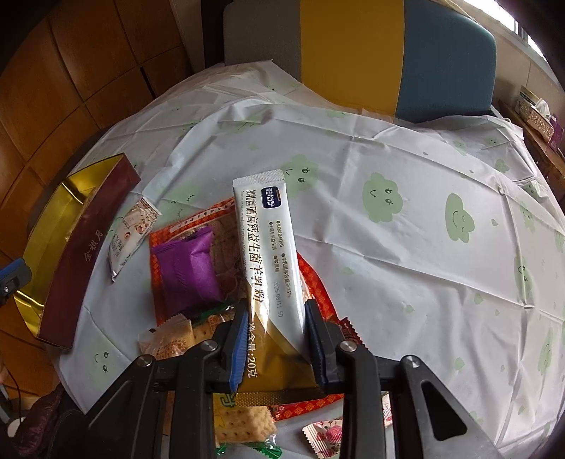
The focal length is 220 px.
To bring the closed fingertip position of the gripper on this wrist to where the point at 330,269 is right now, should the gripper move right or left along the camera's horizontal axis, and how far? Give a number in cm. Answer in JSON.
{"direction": "right", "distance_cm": 4.2}

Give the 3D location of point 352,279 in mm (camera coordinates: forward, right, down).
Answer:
(165, 60, 27)

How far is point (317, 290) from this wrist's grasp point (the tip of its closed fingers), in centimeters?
3.4

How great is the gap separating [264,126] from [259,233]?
0.219 meters

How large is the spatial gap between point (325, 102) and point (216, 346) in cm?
80.8

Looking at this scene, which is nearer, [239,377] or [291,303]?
[239,377]

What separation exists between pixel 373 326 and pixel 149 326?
18.6cm

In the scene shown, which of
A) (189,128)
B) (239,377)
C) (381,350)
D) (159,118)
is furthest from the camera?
(159,118)

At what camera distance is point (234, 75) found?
1.532 ft

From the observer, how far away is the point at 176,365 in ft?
0.223

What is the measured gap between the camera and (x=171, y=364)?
68mm

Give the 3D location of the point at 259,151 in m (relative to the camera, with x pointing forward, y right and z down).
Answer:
(0.252, -0.023, -0.118)

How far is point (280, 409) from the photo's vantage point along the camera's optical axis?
116 millimetres

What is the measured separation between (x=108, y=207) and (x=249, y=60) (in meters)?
0.859

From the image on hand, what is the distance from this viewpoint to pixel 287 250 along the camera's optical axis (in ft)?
0.392

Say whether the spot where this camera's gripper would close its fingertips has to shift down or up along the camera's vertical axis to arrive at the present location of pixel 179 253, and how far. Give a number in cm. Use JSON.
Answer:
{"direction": "up", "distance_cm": 3.1}

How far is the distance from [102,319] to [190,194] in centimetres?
17.4

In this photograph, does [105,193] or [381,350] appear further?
[105,193]

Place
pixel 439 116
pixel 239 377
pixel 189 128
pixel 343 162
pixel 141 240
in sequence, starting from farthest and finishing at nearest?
pixel 439 116 > pixel 189 128 > pixel 343 162 > pixel 141 240 > pixel 239 377

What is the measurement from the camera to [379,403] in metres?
0.046

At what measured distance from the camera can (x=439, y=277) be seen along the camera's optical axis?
15.4 centimetres

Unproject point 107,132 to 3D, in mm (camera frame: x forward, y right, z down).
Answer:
(496, -586, -393)

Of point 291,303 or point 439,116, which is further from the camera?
point 439,116

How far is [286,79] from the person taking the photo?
0.598 m

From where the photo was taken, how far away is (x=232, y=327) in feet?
0.297

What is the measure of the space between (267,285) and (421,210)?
0.602ft

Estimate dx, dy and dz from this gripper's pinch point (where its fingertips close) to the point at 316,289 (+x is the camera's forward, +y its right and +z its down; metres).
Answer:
(0.021, 0.026, -0.006)
